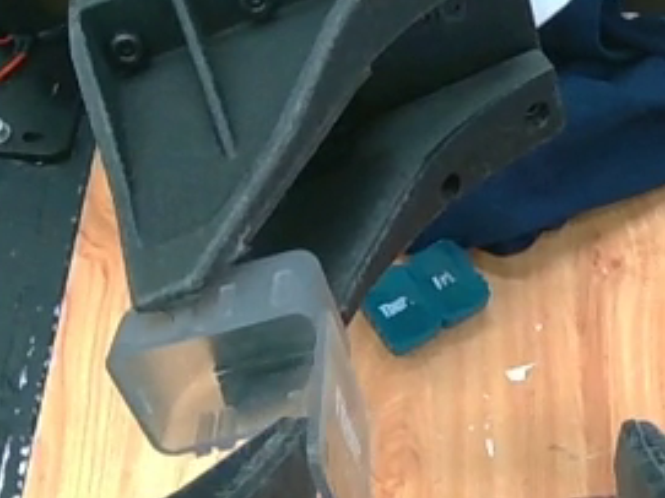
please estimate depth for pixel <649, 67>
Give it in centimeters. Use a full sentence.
The depth of pixel <649, 67> is 49.4cm.
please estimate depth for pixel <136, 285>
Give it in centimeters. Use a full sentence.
The depth of pixel <136, 285> is 17.7cm.
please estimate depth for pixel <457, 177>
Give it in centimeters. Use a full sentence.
The depth of pixel <457, 177> is 24.1cm.
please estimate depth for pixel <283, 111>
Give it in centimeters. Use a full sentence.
The depth of pixel <283, 111> is 19.3cm.
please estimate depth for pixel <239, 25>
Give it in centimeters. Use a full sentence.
The depth of pixel <239, 25> is 22.2cm.
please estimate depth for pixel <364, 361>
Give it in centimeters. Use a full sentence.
The depth of pixel <364, 361> is 47.7cm.
